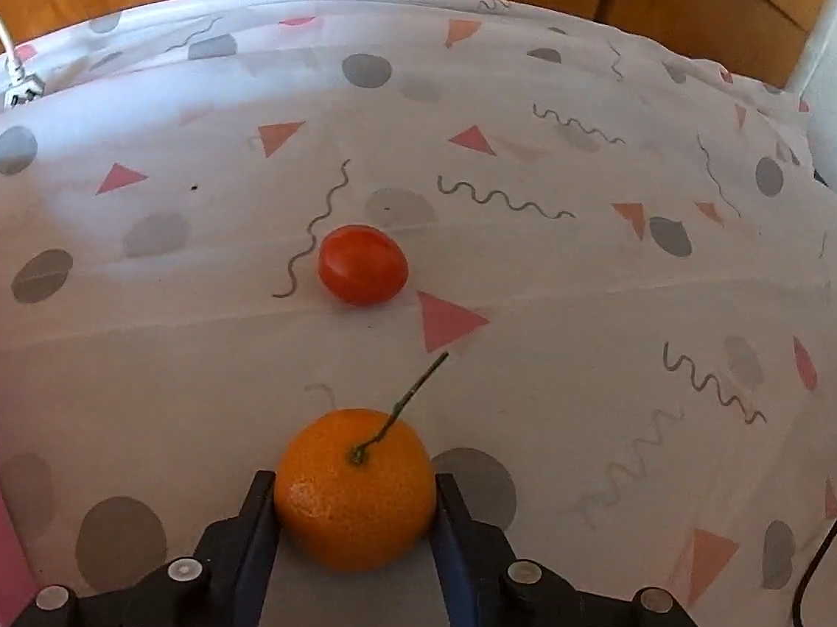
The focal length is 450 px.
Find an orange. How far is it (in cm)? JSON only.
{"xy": [354, 515], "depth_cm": 9.5}
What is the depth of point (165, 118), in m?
0.215
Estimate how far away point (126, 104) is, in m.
0.208
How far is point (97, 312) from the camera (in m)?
0.152
